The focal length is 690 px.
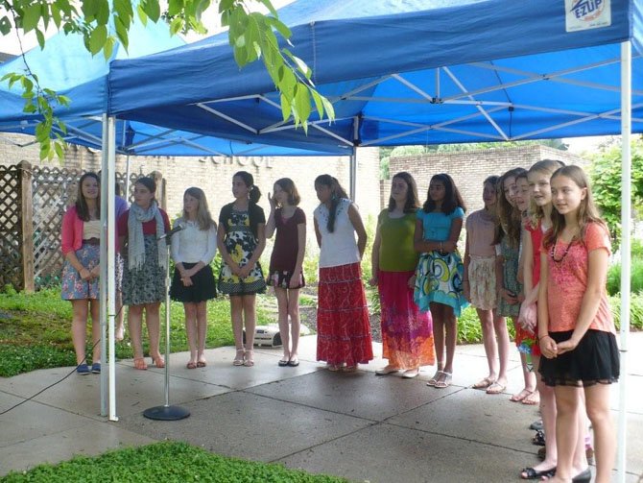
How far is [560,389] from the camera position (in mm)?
3260

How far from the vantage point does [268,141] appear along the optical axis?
22.0 feet

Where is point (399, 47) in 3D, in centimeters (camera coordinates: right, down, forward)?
(41, -102, 362)

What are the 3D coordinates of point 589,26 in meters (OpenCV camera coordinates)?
(1.20, -0.96, 3.08)

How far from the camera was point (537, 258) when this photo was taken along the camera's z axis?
11.8ft

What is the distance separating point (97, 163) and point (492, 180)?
382 inches

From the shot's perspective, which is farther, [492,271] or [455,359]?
[455,359]

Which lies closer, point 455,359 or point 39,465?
point 39,465

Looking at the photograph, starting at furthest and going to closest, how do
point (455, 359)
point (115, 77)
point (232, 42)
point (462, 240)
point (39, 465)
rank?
point (462, 240)
point (455, 359)
point (115, 77)
point (39, 465)
point (232, 42)

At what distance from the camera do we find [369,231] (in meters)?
16.7

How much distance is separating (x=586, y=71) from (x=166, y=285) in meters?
3.75

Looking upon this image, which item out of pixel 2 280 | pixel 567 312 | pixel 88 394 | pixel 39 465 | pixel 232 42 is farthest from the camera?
pixel 2 280

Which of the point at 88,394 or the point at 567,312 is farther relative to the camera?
the point at 88,394

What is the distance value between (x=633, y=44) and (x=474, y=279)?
257 centimetres

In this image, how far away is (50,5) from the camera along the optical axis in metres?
2.59

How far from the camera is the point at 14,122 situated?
5.61 meters

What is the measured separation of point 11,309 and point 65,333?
2051 mm

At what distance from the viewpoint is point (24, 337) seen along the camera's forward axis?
7762mm

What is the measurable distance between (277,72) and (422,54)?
1407 millimetres

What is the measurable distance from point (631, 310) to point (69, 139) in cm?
760

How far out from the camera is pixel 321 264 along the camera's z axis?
6219 mm

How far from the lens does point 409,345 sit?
6004 mm

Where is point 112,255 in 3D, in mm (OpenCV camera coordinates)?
(-1478, 102, 4871)
